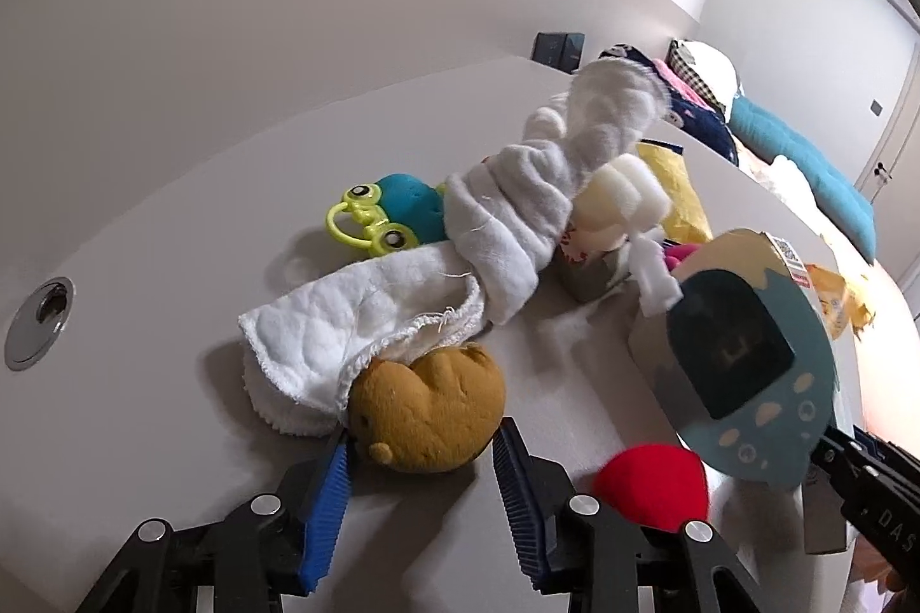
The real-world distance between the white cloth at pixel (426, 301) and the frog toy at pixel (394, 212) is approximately 5.0 centimeters.
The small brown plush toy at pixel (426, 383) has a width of 4.8 centimeters.
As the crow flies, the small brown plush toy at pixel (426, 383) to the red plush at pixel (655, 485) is 8.4 centimeters.
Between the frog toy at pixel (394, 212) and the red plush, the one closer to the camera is the red plush.
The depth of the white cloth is 13.6 centimeters.
